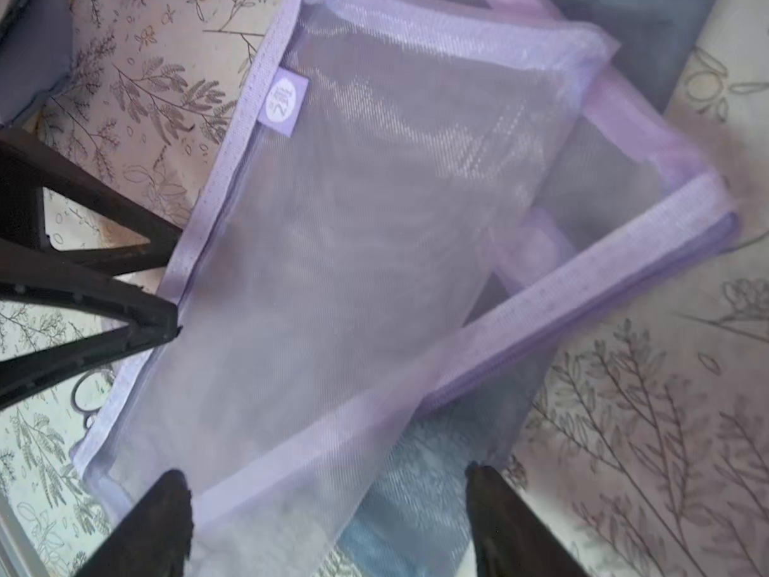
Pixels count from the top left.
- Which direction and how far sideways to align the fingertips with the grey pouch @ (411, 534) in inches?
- right by 1.1 in
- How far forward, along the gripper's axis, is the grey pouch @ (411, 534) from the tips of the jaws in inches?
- 1.1 in
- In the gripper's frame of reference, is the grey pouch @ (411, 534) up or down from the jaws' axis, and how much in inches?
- down by 2.2 in
